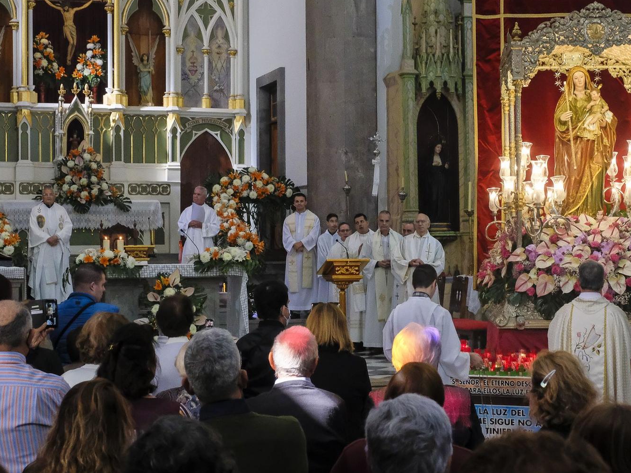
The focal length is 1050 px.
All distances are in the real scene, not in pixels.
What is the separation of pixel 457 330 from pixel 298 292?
4.29 m

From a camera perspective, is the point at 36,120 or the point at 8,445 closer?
the point at 8,445

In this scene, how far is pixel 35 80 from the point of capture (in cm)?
1827

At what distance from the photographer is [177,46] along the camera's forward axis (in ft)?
60.8

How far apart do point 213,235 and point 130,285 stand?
11.8 ft

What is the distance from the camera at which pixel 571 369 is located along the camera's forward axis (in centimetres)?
377

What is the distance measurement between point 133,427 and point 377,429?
80cm

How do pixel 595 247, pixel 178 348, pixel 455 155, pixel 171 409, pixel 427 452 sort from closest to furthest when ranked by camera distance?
pixel 427 452 → pixel 171 409 → pixel 178 348 → pixel 595 247 → pixel 455 155

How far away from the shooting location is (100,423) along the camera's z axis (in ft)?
9.63

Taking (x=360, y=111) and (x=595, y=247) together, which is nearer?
(x=595, y=247)

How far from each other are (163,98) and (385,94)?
589 cm

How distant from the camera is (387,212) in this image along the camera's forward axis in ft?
41.5

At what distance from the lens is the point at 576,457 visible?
174 cm

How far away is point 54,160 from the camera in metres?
17.7

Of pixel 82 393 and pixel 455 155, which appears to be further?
pixel 455 155

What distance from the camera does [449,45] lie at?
1327 centimetres

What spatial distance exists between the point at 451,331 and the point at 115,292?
18.0 ft

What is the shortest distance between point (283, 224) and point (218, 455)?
40.4ft

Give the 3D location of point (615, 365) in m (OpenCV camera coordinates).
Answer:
(1.89, 0.81, 6.59)

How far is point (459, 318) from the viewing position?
40.8 ft

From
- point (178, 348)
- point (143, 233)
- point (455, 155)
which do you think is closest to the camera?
point (178, 348)

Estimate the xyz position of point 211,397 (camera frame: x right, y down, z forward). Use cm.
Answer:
(-34, 53, 350)

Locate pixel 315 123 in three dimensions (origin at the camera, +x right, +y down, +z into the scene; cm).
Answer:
(1, -154, 1426)
